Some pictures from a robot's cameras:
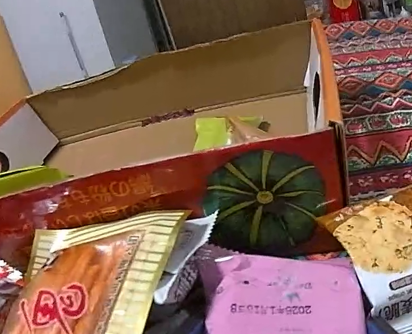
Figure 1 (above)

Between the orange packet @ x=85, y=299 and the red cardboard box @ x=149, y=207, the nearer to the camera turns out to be the orange packet.
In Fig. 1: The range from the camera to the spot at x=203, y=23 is 1118 millimeters.
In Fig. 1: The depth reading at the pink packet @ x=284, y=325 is 130 millimeters.
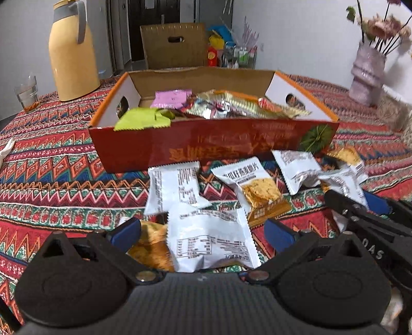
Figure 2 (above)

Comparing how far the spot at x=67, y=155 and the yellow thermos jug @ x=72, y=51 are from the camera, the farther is the yellow thermos jug @ x=72, y=51.
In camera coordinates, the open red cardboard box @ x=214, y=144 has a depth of 219 millimeters.
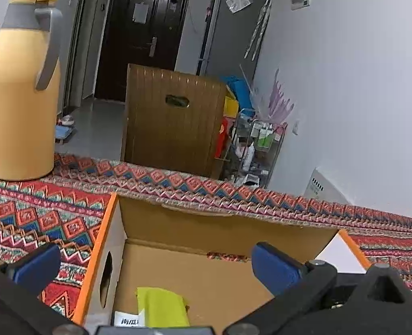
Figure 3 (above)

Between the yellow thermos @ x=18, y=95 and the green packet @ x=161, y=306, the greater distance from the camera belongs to the yellow thermos.
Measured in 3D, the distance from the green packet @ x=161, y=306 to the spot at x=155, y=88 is 930 millimeters.
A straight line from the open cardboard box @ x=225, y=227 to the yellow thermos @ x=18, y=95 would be 357 millimeters long.
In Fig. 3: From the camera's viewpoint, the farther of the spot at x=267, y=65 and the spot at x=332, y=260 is the spot at x=267, y=65.
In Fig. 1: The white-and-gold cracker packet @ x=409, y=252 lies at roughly 155 millimeters from the camera.
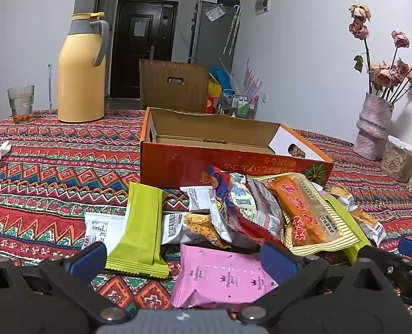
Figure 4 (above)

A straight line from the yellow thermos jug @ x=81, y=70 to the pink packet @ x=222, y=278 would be 587 millimeters long.
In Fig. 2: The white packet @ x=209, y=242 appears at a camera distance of 136 millimeters.
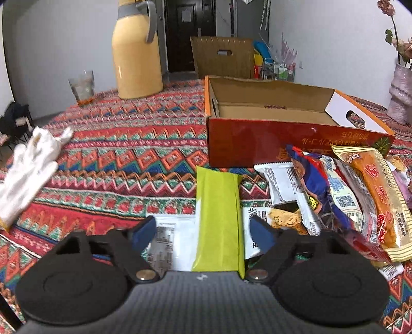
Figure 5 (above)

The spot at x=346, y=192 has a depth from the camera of 127 millimeters.
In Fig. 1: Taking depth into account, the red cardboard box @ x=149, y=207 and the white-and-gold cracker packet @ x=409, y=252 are 122 millimeters apart.
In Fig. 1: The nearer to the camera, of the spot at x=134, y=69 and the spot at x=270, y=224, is the spot at x=270, y=224.
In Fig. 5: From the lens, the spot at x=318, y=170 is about 150 millimeters away.
